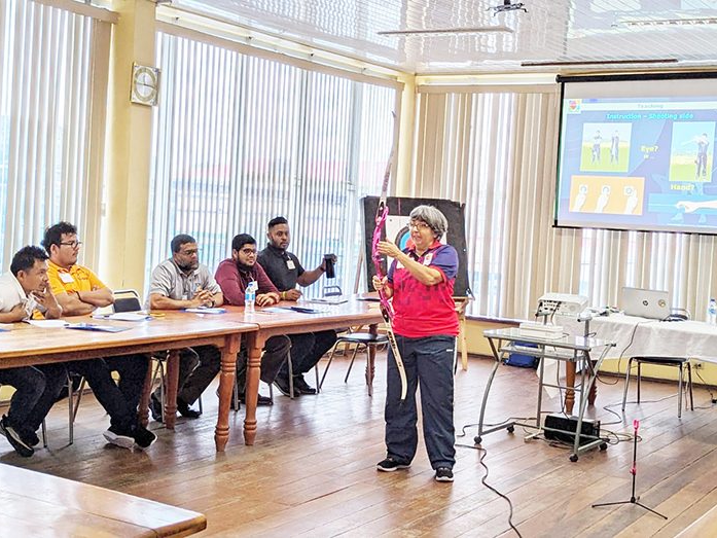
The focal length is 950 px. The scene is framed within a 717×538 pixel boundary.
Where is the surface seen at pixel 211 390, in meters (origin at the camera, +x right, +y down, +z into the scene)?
(-1.11, 0.92, 7.23)

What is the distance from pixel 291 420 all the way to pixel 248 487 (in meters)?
1.63

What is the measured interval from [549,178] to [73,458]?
5829 millimetres

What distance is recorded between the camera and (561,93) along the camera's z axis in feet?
30.2

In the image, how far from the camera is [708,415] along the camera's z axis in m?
7.24

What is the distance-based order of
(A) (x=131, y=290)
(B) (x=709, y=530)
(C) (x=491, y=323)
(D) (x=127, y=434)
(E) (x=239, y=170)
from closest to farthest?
(B) (x=709, y=530) → (D) (x=127, y=434) → (A) (x=131, y=290) → (E) (x=239, y=170) → (C) (x=491, y=323)

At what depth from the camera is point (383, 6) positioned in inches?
271

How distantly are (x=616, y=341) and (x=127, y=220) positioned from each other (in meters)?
3.65

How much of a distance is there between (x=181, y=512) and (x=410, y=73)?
8240 millimetres

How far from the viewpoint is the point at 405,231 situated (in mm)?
8253

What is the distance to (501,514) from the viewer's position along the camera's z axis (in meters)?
4.47

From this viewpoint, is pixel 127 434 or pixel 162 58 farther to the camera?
pixel 162 58

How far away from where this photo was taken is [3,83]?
6.30 m

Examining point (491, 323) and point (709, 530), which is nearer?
point (709, 530)

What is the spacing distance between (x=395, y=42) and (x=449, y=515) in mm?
4926

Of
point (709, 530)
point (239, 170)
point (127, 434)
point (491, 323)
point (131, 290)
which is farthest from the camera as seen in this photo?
point (491, 323)

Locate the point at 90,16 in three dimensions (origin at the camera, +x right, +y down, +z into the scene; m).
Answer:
(-1.92, -1.80, 6.84)

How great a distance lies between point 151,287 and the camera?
608 centimetres

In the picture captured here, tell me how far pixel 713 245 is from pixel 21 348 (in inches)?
256

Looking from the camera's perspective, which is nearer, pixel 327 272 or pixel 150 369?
pixel 150 369

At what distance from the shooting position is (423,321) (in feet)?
16.3

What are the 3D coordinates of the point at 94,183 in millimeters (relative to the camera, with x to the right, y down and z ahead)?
(-1950, -630, 7058)

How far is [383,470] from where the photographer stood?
516 centimetres
